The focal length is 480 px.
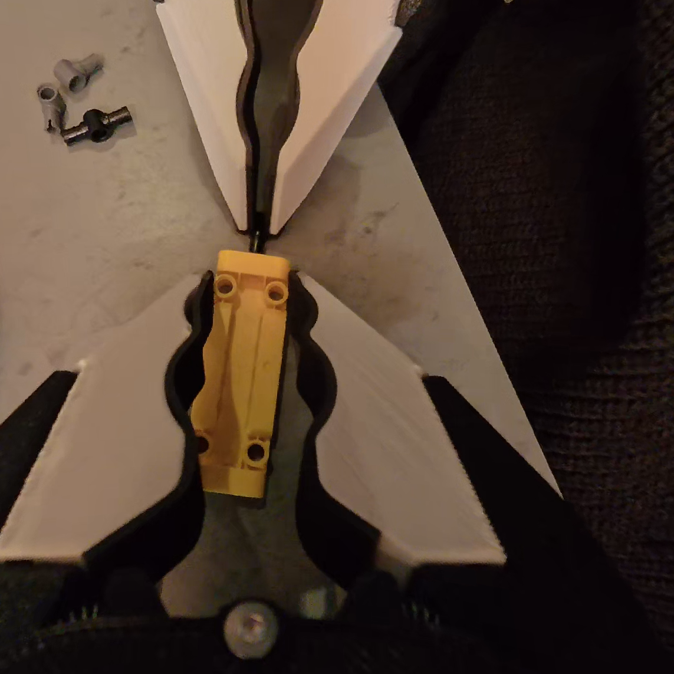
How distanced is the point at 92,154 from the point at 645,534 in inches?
8.16

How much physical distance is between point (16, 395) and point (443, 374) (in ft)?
0.43

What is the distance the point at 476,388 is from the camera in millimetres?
160

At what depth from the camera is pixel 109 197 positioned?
14.8cm

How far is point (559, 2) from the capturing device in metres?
0.20

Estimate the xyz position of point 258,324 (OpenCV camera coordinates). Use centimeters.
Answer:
(-2.6, -0.4, 14.4)

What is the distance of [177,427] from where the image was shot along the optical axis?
7.9 centimetres

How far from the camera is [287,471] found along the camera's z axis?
5.60 inches

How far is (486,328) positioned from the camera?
0.569 feet

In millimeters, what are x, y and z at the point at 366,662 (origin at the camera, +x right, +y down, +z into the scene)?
(2, 34, 51)

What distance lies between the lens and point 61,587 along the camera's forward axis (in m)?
0.06

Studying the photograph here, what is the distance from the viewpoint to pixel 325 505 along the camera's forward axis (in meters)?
0.07

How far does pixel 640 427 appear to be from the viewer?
0.15 meters

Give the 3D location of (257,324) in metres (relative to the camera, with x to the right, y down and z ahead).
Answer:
(-0.027, -0.004, 0.144)
